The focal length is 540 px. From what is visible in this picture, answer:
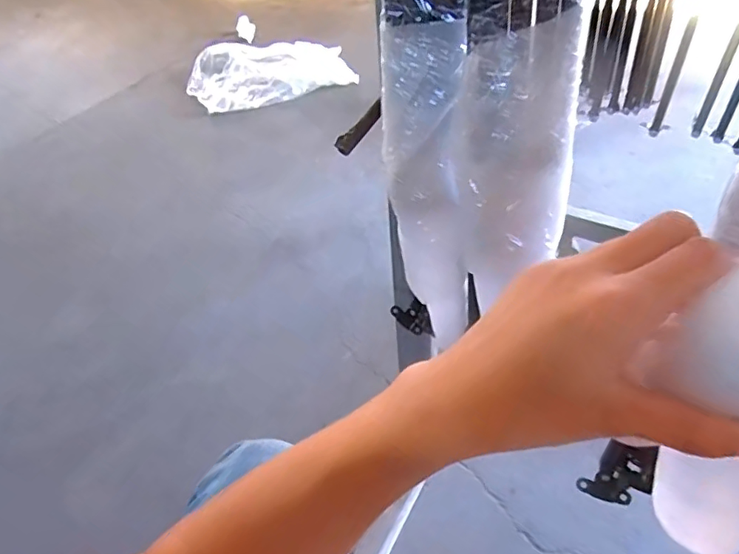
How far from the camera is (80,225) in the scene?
1.330 m

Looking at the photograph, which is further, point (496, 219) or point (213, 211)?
point (213, 211)

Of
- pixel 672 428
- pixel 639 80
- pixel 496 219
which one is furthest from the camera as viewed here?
pixel 639 80

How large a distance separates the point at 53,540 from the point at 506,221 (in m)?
1.107

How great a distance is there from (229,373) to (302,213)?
0.440 m

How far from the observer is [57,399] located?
1.137m

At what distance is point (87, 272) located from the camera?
4.095 ft

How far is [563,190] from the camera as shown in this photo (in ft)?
1.016

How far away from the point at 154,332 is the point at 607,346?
1115 millimetres

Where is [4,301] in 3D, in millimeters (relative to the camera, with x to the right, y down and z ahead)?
(-788, 53, 1173)

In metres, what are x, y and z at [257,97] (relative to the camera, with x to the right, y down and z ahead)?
(-0.364, -0.584, 1.767)

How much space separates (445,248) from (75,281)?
112.2cm

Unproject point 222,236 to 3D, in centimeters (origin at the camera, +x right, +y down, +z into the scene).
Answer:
(-35.7, -10.0, 132.3)

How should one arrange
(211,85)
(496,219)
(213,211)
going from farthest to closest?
(211,85), (213,211), (496,219)

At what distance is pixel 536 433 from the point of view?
209 mm

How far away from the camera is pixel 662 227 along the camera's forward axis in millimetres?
200

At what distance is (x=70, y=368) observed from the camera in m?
1.147

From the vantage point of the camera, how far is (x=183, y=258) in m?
1.275

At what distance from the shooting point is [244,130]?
1.593m

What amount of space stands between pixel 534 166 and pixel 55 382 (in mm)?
1170

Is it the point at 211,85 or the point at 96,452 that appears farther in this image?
the point at 211,85

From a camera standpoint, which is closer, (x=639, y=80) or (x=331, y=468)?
(x=331, y=468)

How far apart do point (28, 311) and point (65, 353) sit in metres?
0.129
